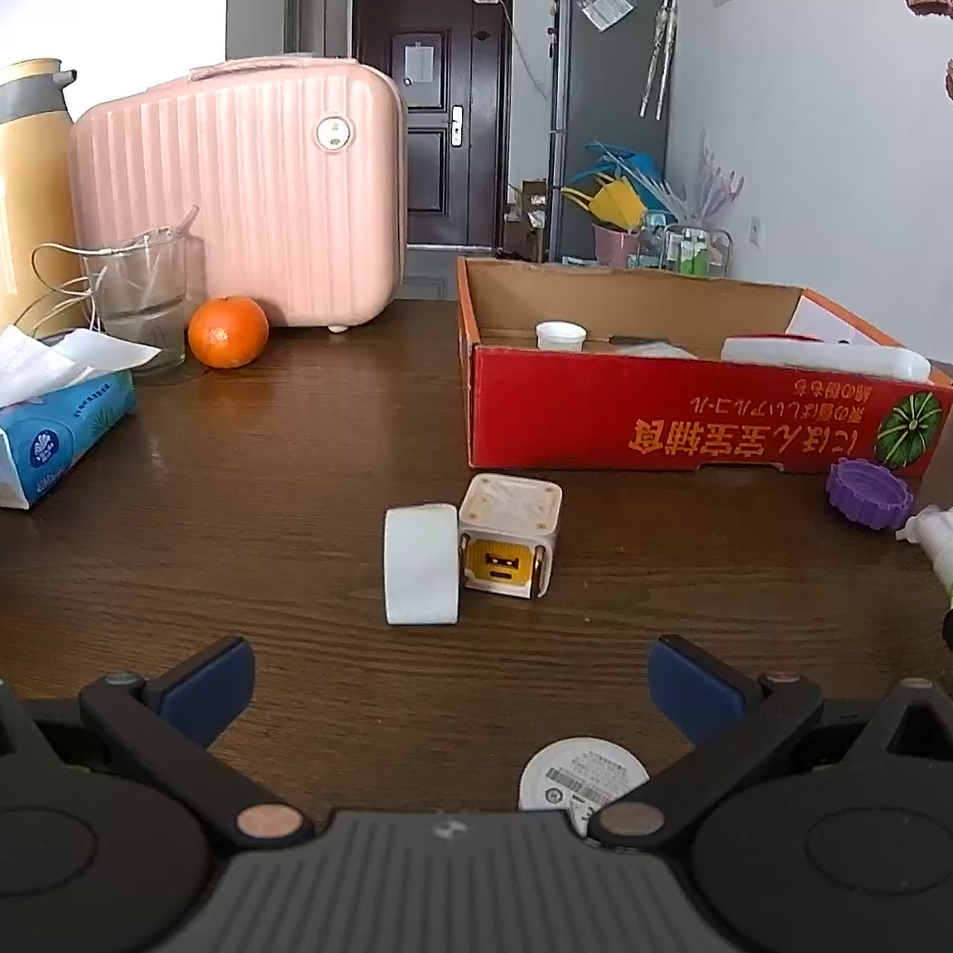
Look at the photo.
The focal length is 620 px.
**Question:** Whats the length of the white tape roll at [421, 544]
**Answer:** About 0.043 m

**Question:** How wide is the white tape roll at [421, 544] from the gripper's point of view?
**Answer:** About 0.026 m

